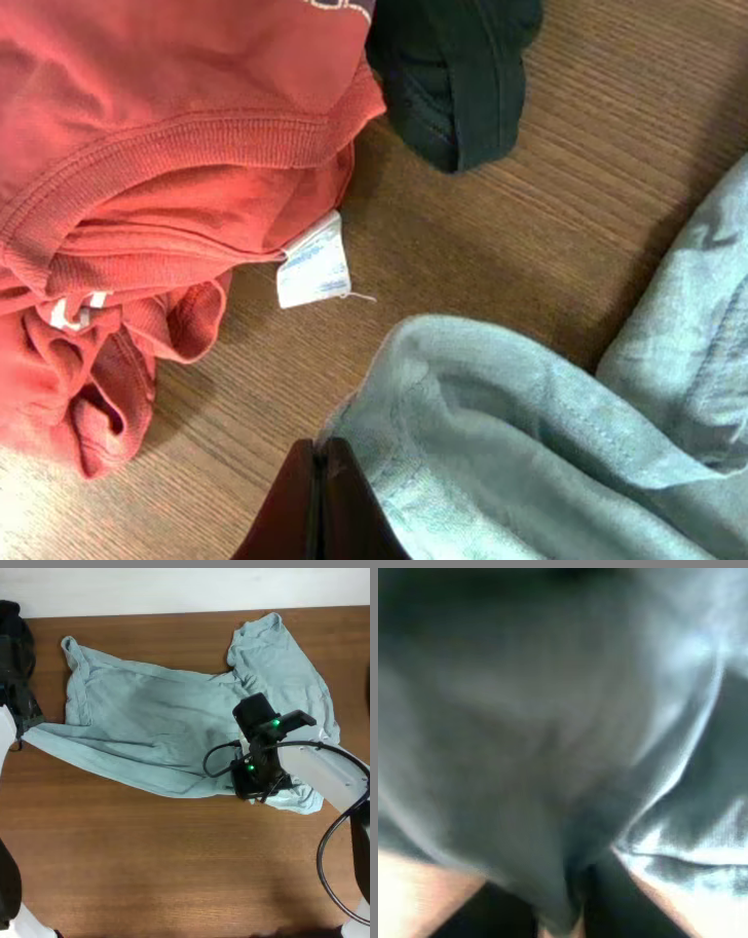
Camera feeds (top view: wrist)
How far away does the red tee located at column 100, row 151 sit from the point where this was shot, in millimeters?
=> approximately 169 millimeters
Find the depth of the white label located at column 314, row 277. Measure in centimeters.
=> approximately 22.5 centimeters
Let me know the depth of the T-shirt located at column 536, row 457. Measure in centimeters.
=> approximately 19.6 centimeters
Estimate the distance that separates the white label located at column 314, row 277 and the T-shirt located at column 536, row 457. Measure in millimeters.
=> approximately 111 millimeters
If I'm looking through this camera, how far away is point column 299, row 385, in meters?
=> approximately 0.228 meters
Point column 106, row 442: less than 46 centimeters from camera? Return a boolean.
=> true
